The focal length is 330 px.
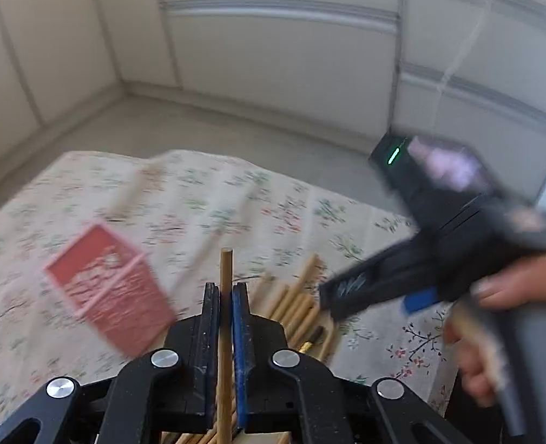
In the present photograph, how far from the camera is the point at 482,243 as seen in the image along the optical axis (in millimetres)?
119

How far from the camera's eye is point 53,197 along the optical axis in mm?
435

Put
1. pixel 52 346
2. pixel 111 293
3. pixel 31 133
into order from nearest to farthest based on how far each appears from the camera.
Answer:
pixel 111 293 < pixel 52 346 < pixel 31 133

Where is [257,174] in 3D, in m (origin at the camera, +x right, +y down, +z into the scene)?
(-0.021, -0.064, 0.446)

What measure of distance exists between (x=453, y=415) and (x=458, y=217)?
0.673ft

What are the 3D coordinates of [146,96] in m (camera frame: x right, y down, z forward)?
(-0.524, -0.534, 1.265)

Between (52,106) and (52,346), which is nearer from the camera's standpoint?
(52,346)

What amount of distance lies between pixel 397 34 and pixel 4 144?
1274 millimetres

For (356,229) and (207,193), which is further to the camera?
(207,193)

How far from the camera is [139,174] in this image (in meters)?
0.45

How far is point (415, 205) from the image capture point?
16.5cm

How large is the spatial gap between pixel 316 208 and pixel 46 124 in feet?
3.79

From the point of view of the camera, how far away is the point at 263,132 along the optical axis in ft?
3.31

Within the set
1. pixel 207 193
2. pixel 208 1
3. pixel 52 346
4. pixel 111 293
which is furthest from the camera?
pixel 208 1

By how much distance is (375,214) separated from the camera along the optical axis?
0.39 metres

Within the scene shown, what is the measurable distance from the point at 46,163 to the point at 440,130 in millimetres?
1239

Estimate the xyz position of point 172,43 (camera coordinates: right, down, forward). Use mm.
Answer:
(-315, -588, 946)

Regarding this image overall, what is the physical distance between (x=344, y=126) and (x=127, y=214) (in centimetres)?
62.6

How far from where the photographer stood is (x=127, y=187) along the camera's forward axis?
17.13 inches

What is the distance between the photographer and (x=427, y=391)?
0.24 meters

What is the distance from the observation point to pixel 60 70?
97.1 centimetres

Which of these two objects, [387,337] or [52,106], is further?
[52,106]

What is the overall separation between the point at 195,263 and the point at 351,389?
0.30 metres
